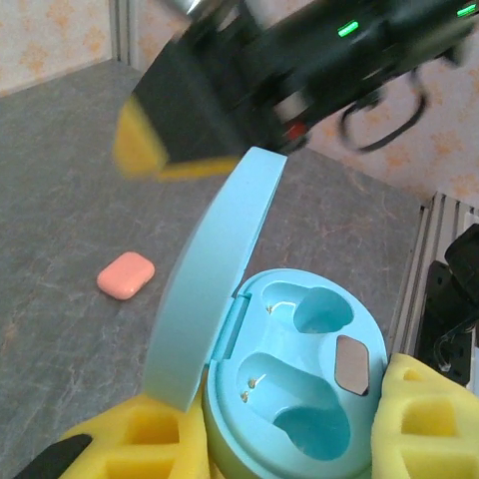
[request] Width of the lid greater than 0.9 inches?
[reply] no
[request] What is the true length of the lid, not its size in pixels? Tell me briefly.
[reply] 2 inches, roughly.
